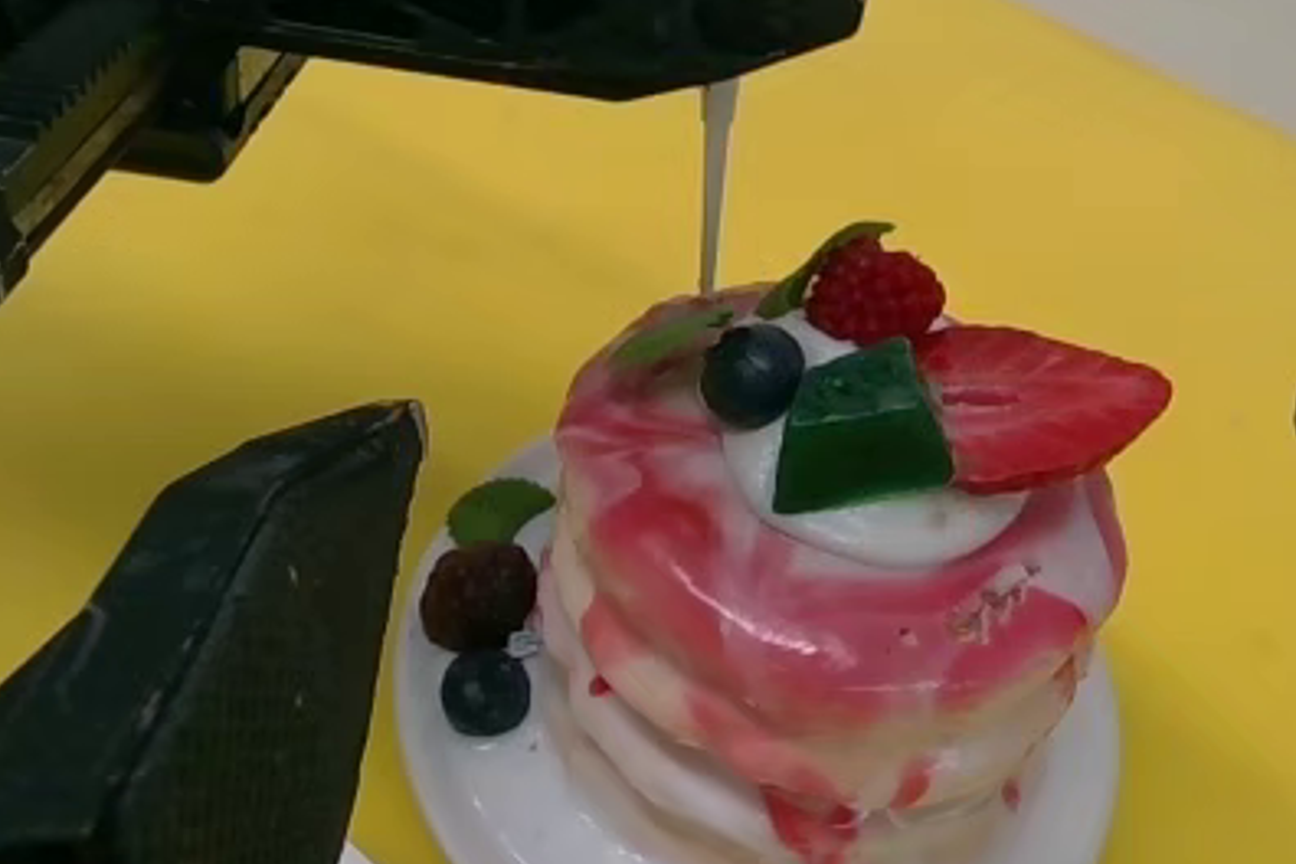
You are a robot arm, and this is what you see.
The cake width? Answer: About 8.1 centimeters.
